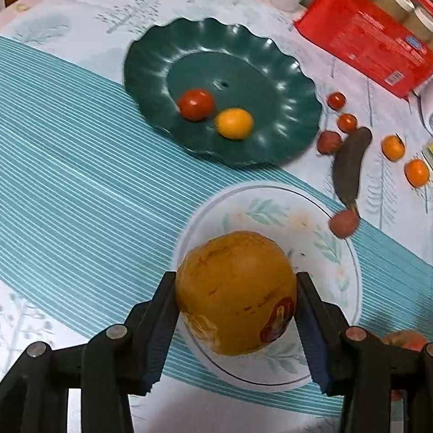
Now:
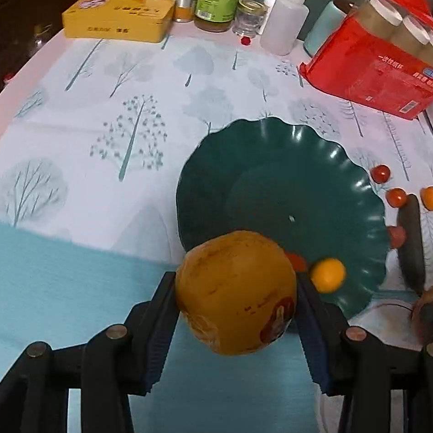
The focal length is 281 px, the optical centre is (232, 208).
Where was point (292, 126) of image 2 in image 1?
[256, 36]
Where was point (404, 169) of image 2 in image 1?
[370, 117]
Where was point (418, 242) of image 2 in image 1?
[356, 158]
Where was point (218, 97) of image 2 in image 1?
[208, 13]
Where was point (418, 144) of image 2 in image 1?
[398, 115]
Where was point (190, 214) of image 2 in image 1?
[140, 51]
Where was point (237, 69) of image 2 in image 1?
[236, 5]
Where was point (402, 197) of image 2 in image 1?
[352, 122]
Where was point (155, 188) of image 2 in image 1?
[128, 42]
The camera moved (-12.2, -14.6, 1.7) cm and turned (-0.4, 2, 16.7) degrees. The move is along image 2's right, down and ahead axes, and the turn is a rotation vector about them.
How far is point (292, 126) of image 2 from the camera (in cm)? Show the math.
In image 1: (256, 36)
Lens distortion: too large to triangulate
Depth by eye ~ 32.6 cm
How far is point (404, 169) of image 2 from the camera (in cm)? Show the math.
In image 1: (370, 117)
Lens distortion: too large to triangulate
Depth by eye ~ 40.0 cm
